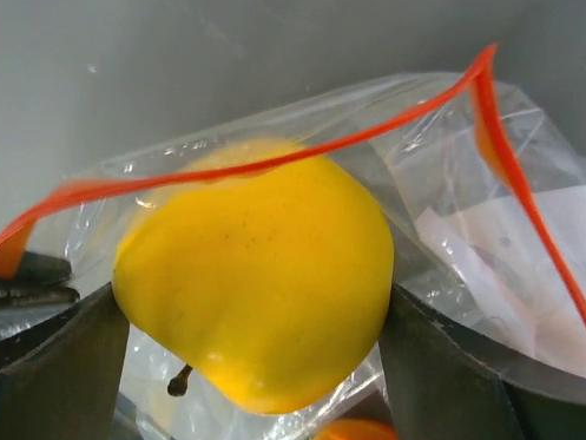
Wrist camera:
closer: the spot at (223, 6) or the lemon at (255, 270)	lemon at (255, 270)
the spot at (258, 332) depth from viewpoint (centimetres)	11
the lemon at (255, 270) to the spot at (223, 6) dist (centimetres)	10
the spot at (87, 31) camera range (centimetres)	18
the spot at (67, 254) camera range (centimetres)	21
the spot at (504, 236) distance from viewpoint (centimetres)	15
estimated depth of the spot at (403, 170) (centimetres)	16
